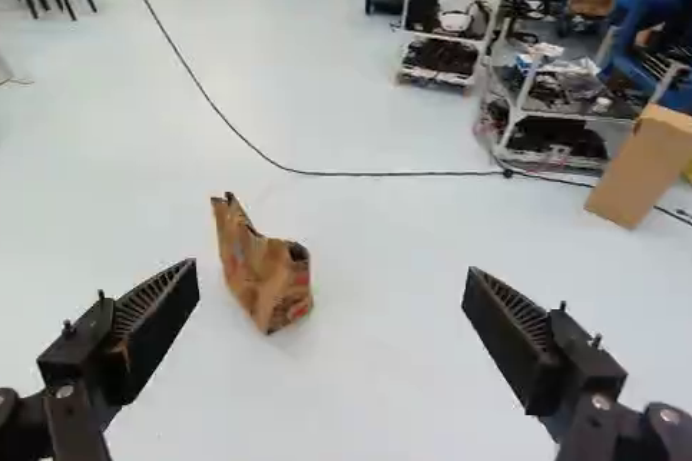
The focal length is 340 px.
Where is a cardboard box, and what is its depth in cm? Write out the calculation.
Position in the image: (665, 141)
Endpoints: (613, 220), (682, 113)
Size in the image = √((682 − 613)² + (220 − 113)²) = 127 px
True size ≈ 47.5 cm
Distance from the camera = focal length × true size ÷ size in the image = 340 × 47.5 ÷ 127 = 127.2 cm
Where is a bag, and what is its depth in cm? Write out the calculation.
Position in the image: (267, 269)
Endpoints: (224, 199), (298, 316)
Size in the image = √((298 − 224)² + (316 − 199)²) = 138 px
True size ≈ 43.8 cm
Distance from the camera = focal length × true size ÷ size in the image = 340 × 43.8 ÷ 138 = 107.9 cm
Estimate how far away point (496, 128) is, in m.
1.92
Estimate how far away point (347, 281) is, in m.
1.26
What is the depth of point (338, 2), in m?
4.75
